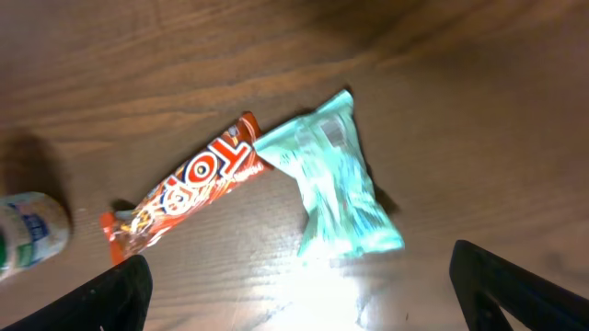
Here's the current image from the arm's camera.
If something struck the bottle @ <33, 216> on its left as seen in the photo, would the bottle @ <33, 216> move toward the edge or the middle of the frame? the middle
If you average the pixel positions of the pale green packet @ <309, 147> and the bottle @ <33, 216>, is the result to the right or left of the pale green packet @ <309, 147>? left
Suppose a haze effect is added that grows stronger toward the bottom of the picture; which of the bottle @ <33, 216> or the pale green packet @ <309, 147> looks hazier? the bottle
